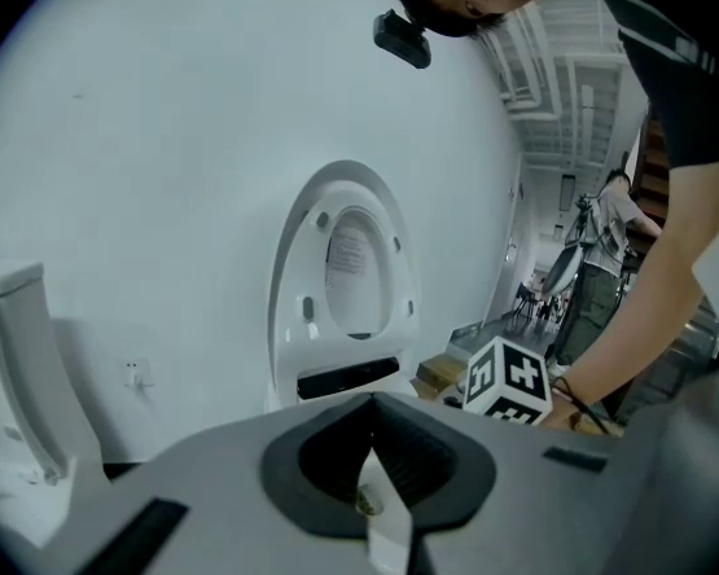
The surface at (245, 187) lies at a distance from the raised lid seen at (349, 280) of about 0.334 meters.
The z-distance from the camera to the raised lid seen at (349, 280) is 0.511 meters.
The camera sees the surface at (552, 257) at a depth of 3.459 meters.
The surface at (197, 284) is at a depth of 0.373 meters.
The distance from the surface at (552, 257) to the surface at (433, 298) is 4.906 meters.
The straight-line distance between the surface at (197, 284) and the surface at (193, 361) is 0.204 meters.
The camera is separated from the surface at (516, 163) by 1.605 meters.
